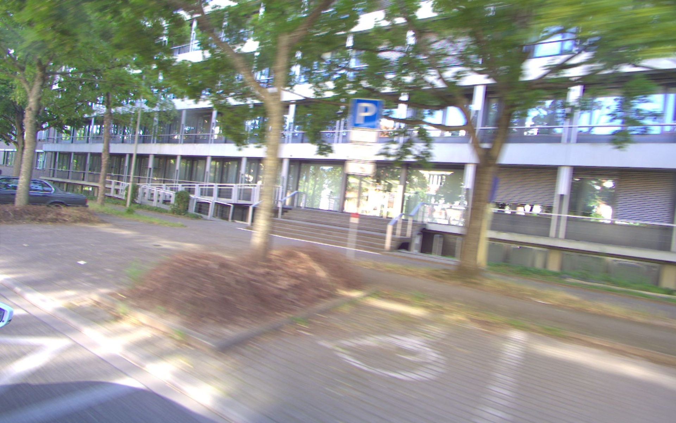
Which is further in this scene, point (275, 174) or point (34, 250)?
point (34, 250)

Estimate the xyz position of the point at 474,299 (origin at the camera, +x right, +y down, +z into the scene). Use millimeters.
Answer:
(2568, 1436, 6598)

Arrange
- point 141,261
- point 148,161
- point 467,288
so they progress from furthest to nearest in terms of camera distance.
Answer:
1. point 148,161
2. point 467,288
3. point 141,261

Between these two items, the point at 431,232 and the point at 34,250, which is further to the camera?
the point at 431,232

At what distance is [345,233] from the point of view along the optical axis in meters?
15.4

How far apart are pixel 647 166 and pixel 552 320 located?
36.7ft

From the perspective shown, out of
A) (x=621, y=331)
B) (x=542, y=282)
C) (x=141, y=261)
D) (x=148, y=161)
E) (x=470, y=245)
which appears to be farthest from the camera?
(x=148, y=161)

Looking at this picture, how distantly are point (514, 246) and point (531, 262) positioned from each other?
0.98m

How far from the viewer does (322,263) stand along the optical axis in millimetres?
6464

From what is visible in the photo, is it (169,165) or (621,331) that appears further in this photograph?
(169,165)

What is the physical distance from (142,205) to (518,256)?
22.3 metres

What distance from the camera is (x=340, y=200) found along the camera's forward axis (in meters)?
21.1

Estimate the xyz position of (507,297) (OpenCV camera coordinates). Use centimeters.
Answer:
(342, 150, 710)

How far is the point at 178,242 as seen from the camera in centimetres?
1006

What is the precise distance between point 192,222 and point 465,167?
14.0m

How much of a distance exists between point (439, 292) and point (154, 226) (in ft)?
37.3

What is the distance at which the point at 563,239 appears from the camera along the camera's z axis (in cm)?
1417

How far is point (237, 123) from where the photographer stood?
34.1 feet

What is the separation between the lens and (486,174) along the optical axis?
8.09 m

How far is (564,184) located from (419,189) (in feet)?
22.6

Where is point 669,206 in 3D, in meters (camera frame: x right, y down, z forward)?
(12.73, -0.55, 13.40)

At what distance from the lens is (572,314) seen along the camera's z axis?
633cm

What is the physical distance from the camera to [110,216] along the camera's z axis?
608 inches
